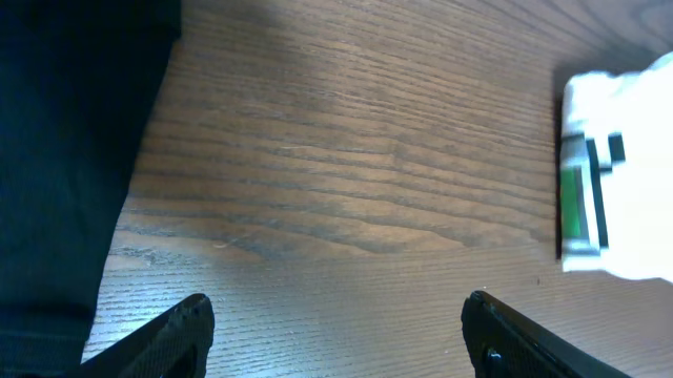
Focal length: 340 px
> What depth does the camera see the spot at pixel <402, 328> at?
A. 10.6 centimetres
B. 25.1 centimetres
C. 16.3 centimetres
B
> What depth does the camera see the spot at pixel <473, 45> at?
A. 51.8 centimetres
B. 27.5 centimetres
B
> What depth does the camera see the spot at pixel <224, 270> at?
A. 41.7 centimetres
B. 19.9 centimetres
B
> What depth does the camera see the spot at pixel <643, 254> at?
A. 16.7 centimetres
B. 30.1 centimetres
B
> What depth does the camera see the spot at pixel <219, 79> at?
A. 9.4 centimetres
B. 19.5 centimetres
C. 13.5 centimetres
B
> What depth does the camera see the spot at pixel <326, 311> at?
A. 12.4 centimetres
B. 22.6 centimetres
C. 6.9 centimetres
B
